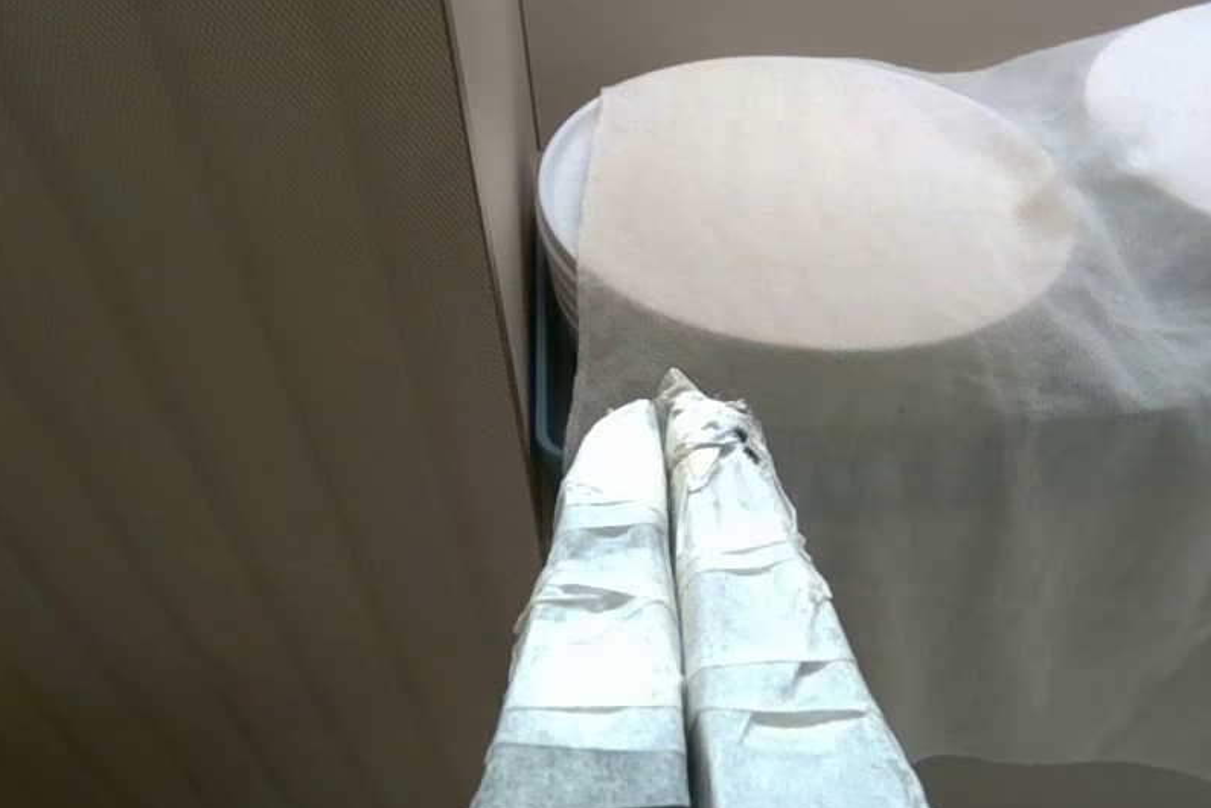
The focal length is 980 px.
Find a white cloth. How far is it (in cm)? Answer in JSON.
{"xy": [1127, 535], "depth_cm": 41.7}
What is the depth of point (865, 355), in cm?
36.6
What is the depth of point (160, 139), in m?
0.267
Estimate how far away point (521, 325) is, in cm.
36.2
